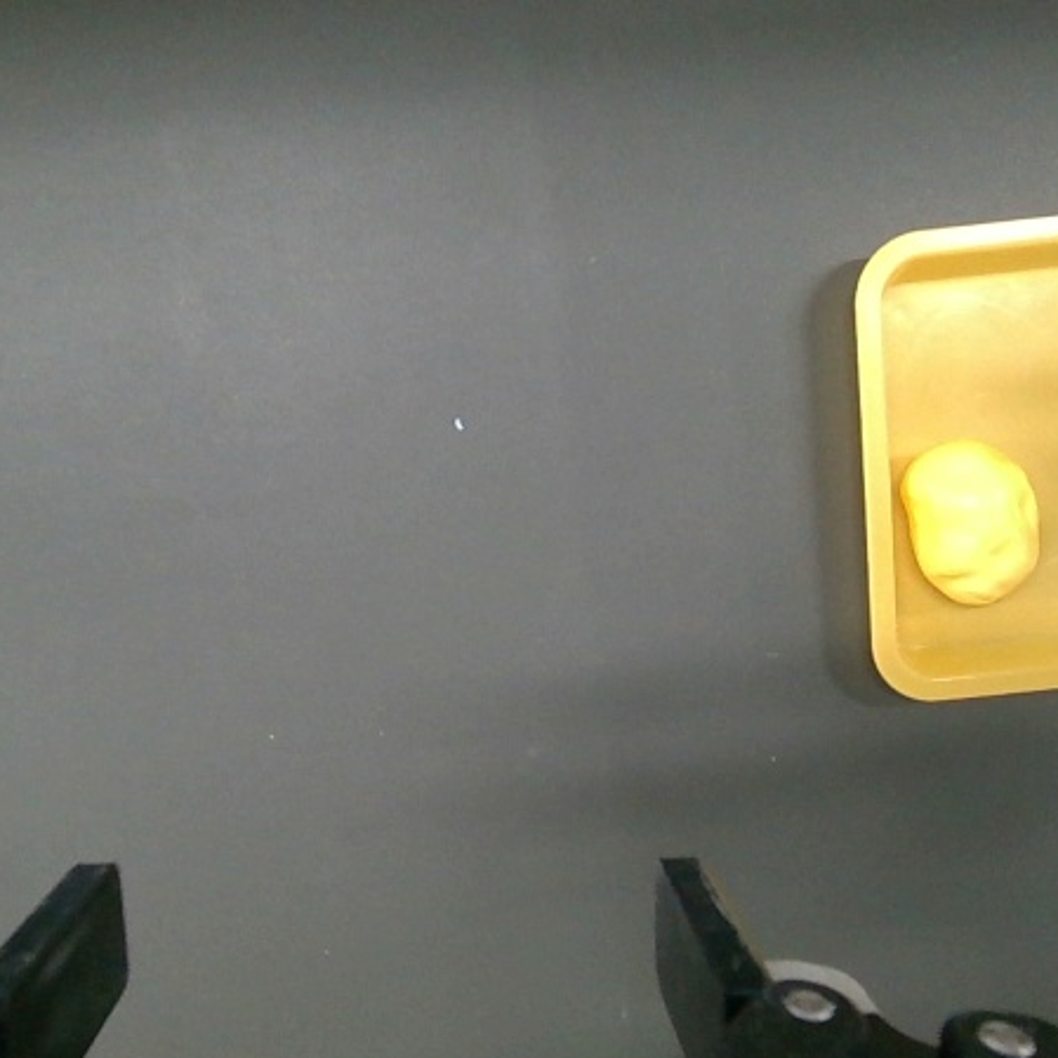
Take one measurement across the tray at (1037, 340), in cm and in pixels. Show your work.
True size ≈ 26.2 cm
Opposite edges: (1024, 222), (1046, 688)
Size in pixels = √((1046 − 1024)² + (688 − 222)²) = 467 px
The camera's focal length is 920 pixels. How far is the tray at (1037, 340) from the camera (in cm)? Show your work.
Distance from the camera = focal length × true size / size in pixels = 920 × 26.2 / 467 = 51.6 cm
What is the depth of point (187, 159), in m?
0.512
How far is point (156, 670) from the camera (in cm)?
55.0
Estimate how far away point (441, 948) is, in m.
0.571
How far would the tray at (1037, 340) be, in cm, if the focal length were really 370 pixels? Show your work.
Distance from the camera = focal length × true size / size in pixels = 370 × 26.2 / 467 = 20.8 cm
